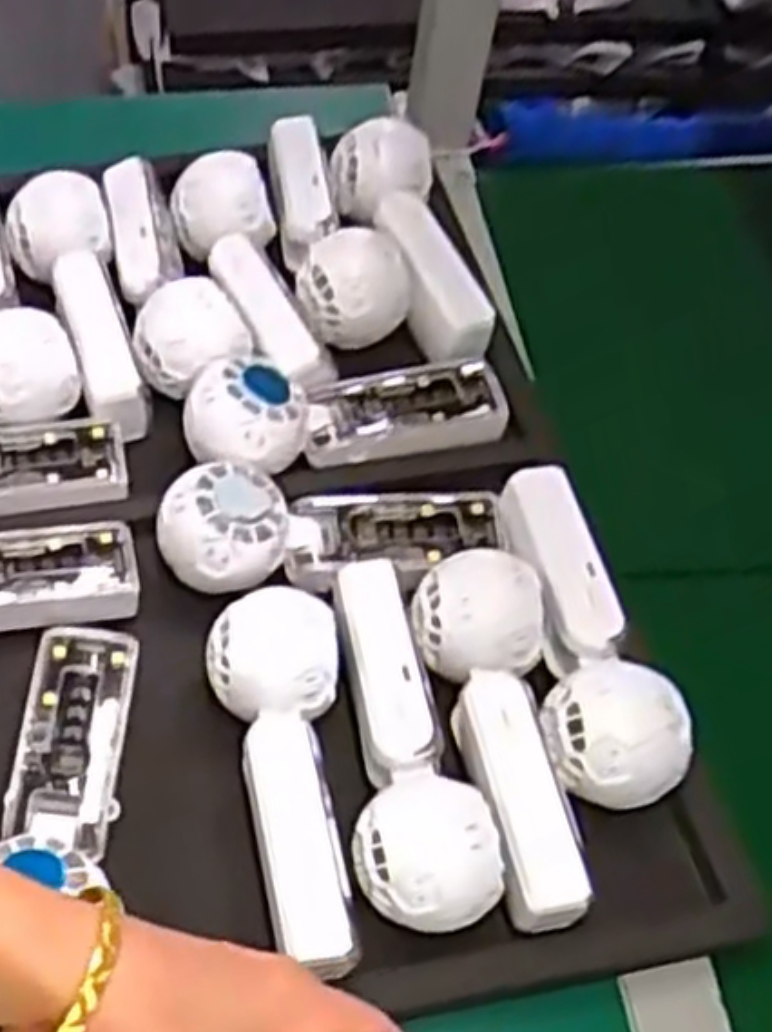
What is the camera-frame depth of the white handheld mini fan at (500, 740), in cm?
52.9
